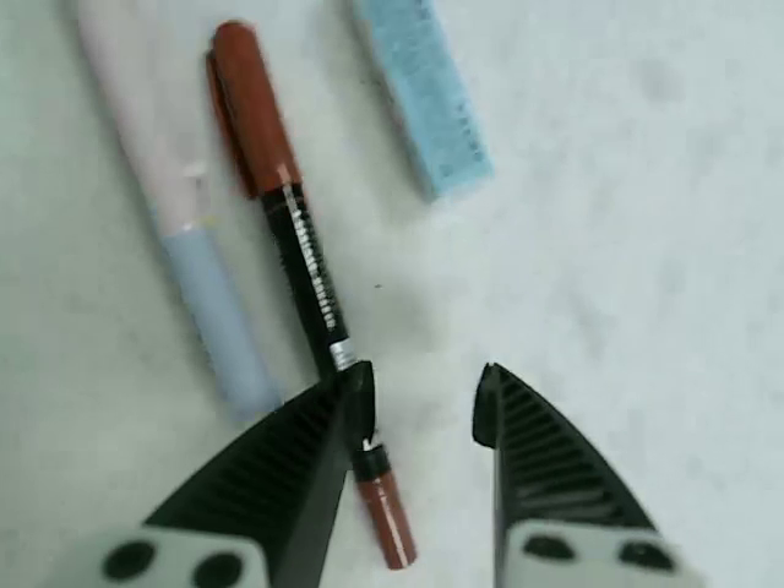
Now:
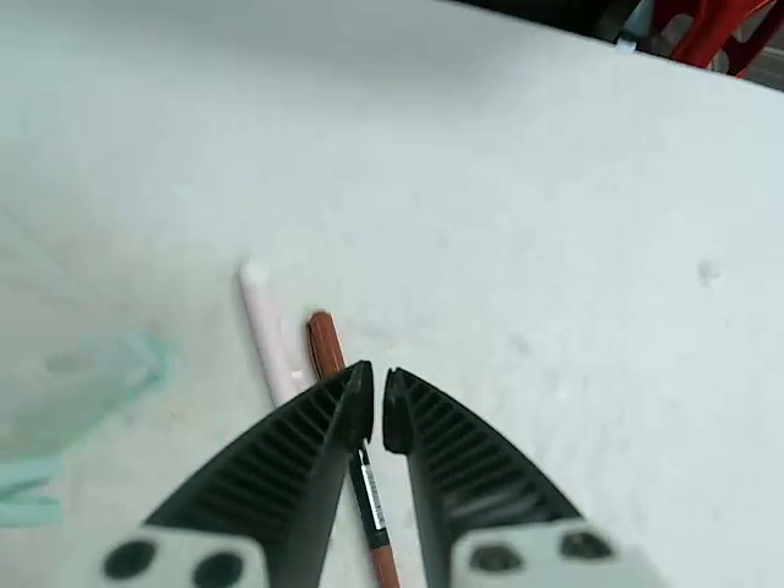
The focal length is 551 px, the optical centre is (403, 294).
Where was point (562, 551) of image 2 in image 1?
on the gripper
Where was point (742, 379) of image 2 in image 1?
out of view
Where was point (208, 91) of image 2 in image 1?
out of view
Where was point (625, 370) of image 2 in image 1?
out of view
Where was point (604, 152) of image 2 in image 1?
out of view
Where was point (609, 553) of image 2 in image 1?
on the gripper
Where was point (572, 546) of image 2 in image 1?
on the gripper
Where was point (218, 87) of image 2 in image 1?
out of view
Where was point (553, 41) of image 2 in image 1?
out of view
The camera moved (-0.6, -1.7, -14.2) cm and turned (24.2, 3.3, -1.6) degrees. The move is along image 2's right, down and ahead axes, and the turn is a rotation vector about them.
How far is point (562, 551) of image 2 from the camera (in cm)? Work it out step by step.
Same point in image 1: it moves with the camera, so can't triangulate
Estimated depth ≈ 7.5 cm
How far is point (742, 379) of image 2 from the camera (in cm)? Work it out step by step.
Same point in image 1: out of view, so can't triangulate
Estimated depth ≈ 34.2 cm
